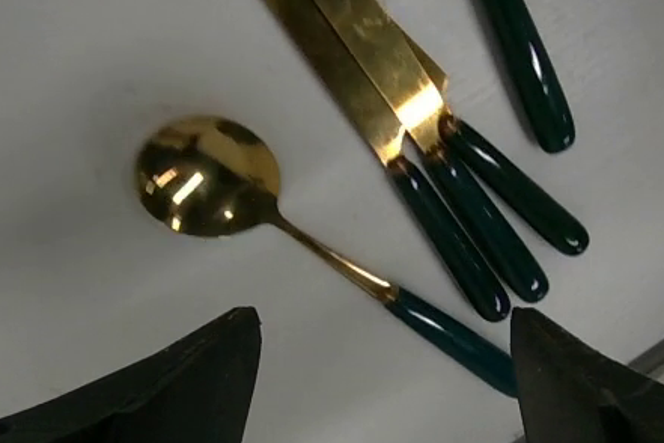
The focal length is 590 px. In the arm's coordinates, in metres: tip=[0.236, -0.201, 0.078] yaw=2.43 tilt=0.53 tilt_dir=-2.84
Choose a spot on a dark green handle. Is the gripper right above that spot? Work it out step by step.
Dark green handle: at (530, 70)
Spot straight below the gripper: (329, 220)
Offset right in the picture ~ 0.069 m
Offset up in the picture ~ 0.050 m
Picture right, in the arm's axes = (cos(yaw), sin(yaw)) = (cos(2.43), sin(2.43)) = (-0.757, 0.653)
Picture up, in the arm's axes = (-sin(yaw), cos(yaw)) = (-0.653, -0.757)
Move = offset right * picture right + offset up * picture up = 0.069 * (-0.757, 0.653) + 0.050 * (-0.653, -0.757) = (-0.085, 0.007) m
Goal = tip + move = (0.236, -0.201) + (-0.085, 0.007) = (0.151, -0.194) m
Length of the move = sqrt((-0.085)**2 + 0.007**2) = 0.085 m
Lined up (within 0.02 m)? 0.085 >= 0.02, so no
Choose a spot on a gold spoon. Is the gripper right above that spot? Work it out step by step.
Gold spoon: at (207, 175)
Spot straight below the gripper: (329, 220)
Offset right in the picture ~ -0.039 m
Offset up in the picture ~ 0.023 m
Picture right, in the arm's axes = (cos(yaw), sin(yaw)) = (cos(2.43), sin(2.43)) = (-0.757, 0.653)
Picture up, in the arm's axes = (-sin(yaw), cos(yaw)) = (-0.653, -0.757)
Move = offset right * picture right + offset up * picture up = -0.039 * (-0.757, 0.653) + 0.023 * (-0.653, -0.757) = (0.015, -0.043) m
Goal = tip + move = (0.236, -0.201) + (0.015, -0.043) = (0.251, -0.244) m
Length of the move = sqrt(0.015**2 + (-0.043)**2) = 0.046 m
Lined up (within 0.02 m)? 0.046 >= 0.02, so no
